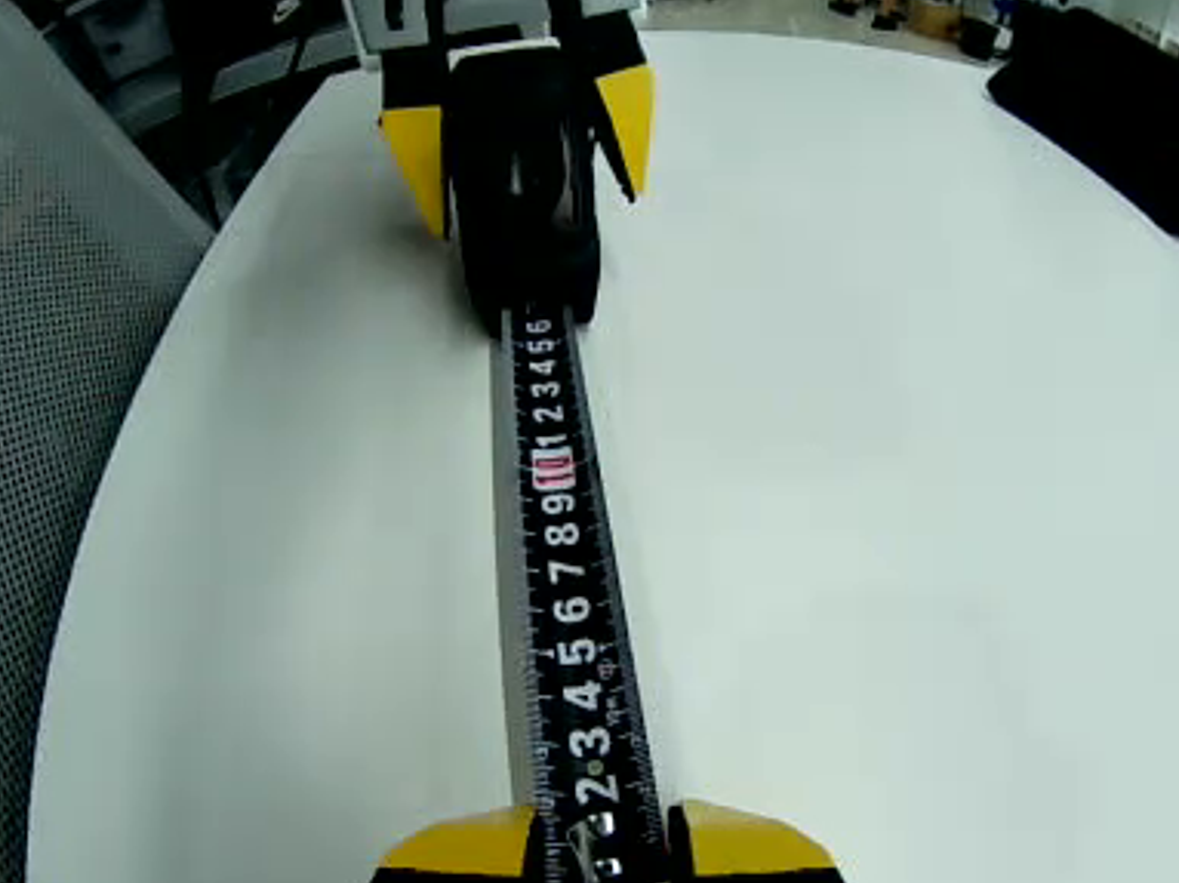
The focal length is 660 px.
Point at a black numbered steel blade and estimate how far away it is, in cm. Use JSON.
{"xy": [601, 816], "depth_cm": 11.8}
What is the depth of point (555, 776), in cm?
12.3
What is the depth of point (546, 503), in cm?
16.2
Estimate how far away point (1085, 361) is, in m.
0.21
